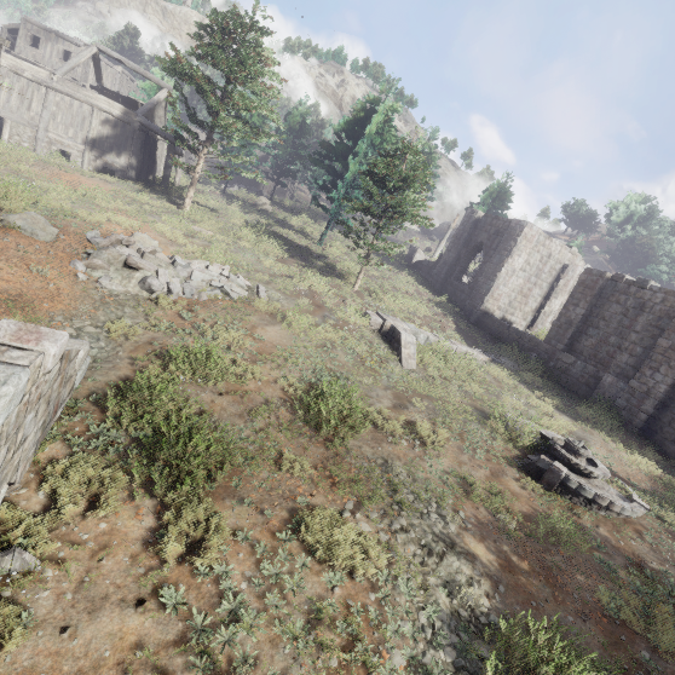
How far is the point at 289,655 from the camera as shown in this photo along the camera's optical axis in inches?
193

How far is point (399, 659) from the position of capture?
518 cm

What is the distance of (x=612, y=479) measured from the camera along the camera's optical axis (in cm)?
1172

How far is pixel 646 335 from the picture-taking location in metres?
16.5

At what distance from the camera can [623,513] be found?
9.72m

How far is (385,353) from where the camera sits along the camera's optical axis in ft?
48.8

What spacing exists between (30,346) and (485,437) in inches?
442

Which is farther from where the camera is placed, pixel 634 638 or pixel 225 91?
pixel 225 91

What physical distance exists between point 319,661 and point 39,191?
17.9 m

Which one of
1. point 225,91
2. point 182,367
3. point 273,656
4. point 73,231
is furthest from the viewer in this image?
point 225,91

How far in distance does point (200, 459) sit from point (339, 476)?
298 cm

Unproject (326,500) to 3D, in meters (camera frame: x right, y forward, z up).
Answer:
(-0.21, 7.11, -2.99)

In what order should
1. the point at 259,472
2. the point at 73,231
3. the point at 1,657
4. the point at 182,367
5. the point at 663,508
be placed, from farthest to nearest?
the point at 73,231
the point at 663,508
the point at 182,367
the point at 259,472
the point at 1,657

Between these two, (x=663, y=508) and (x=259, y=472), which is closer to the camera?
(x=259, y=472)

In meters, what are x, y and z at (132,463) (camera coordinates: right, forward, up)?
(-3.39, 6.46, -2.09)

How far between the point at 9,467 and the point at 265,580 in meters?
3.70

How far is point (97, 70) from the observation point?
90.4ft

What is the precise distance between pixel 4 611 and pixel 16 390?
2.50 meters

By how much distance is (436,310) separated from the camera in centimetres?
2317

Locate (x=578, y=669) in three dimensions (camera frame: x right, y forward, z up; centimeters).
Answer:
(333, 528, -457)

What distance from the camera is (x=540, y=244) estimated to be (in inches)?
965

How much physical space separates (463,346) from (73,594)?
671 inches

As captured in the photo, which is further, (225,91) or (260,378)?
(225,91)
